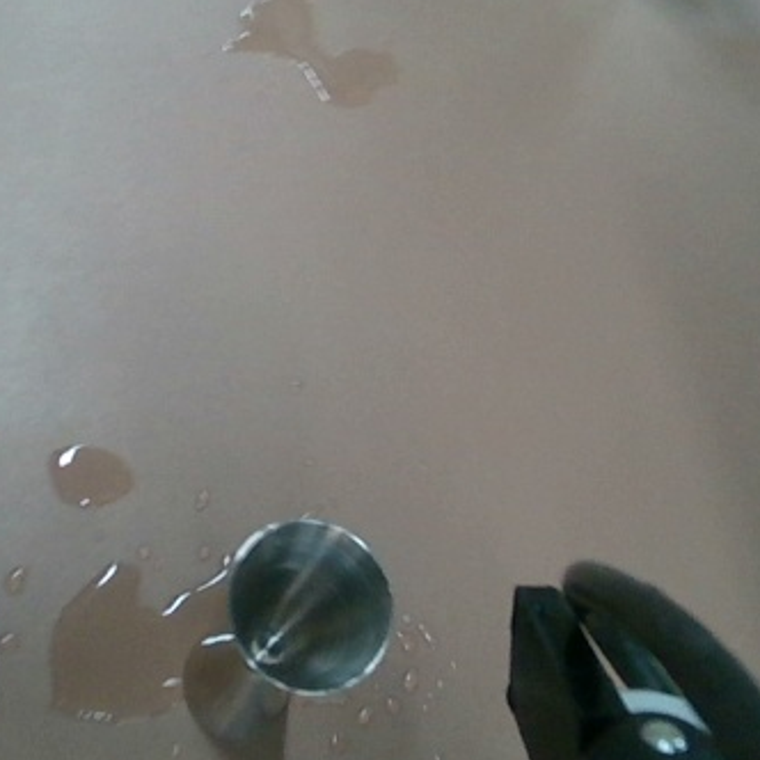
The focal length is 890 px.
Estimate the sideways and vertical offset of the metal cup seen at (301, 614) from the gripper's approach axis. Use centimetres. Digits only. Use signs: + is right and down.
[0.8, 4.3]
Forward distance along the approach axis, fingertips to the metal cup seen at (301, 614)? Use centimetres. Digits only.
9.8
